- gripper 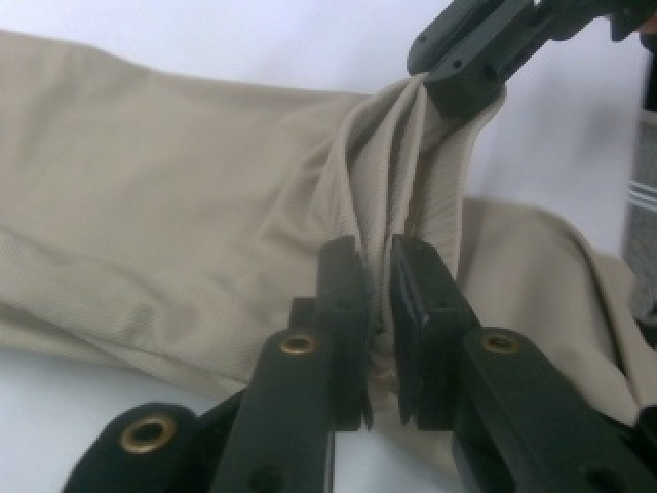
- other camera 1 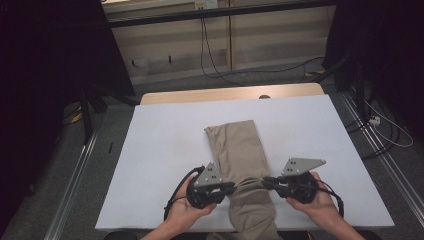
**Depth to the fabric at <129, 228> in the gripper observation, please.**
The range from the camera to the fabric at <129, 228> in the gripper observation is 19.1 cm.

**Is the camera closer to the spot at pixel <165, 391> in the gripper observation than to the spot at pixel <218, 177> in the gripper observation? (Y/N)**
Y.

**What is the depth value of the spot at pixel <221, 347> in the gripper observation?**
The camera sees the spot at pixel <221, 347> in the gripper observation at a depth of 15.3 cm.

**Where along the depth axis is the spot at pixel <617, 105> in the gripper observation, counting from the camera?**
The spot at pixel <617, 105> in the gripper observation has a depth from the camera of 27.2 cm.

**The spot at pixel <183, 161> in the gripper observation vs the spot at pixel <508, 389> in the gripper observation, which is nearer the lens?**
Between the spot at pixel <183, 161> in the gripper observation and the spot at pixel <508, 389> in the gripper observation, the one closer to the camera is the spot at pixel <508, 389> in the gripper observation.

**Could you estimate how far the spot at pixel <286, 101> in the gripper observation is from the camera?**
From where the picture was taken, the spot at pixel <286, 101> in the gripper observation is about 23.8 cm away.

